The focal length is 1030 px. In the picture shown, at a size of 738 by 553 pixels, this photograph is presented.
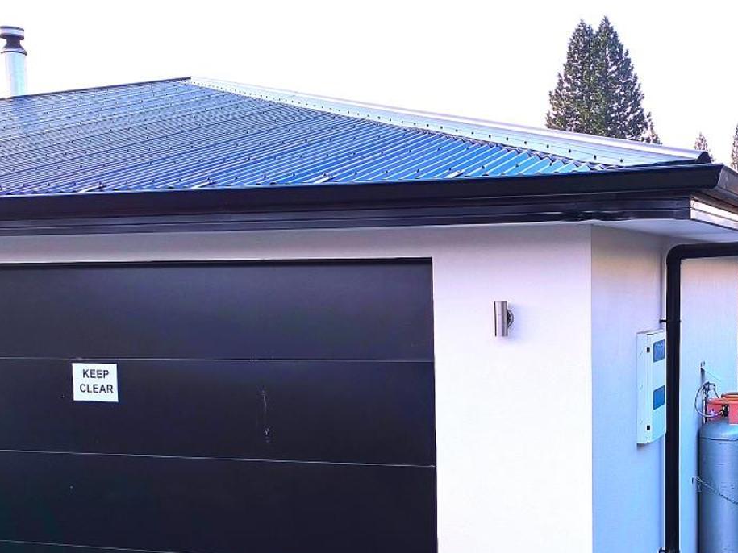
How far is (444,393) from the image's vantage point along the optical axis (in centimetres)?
541

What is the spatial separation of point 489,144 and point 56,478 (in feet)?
11.1

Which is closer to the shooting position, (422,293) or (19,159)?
(422,293)

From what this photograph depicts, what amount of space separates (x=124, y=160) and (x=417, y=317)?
7.52 ft

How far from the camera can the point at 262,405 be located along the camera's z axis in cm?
605

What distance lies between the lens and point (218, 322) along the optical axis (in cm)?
618

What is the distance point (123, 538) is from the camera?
21.1 feet

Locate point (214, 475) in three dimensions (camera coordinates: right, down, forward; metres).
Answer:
(-0.91, 1.18, 6.20)

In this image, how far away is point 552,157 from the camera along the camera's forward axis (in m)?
5.21

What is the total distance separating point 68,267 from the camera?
6.62m

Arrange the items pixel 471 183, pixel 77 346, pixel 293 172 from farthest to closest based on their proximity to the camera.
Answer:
pixel 77 346 > pixel 293 172 > pixel 471 183

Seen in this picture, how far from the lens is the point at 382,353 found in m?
5.67

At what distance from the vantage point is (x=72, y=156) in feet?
23.4

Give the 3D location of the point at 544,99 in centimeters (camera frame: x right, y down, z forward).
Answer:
(933, -932, 5455)

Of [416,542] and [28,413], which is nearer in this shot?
[416,542]

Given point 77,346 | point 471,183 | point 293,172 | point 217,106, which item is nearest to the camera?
point 471,183

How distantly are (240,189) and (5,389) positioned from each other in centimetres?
252

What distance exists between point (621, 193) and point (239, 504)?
3.00 metres

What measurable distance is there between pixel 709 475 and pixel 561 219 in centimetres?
339

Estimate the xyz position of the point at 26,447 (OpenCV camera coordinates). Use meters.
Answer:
(-2.13, 1.09, 6.77)

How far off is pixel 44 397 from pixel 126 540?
1044 millimetres

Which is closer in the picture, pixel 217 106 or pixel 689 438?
pixel 689 438

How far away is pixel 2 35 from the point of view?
38.8ft
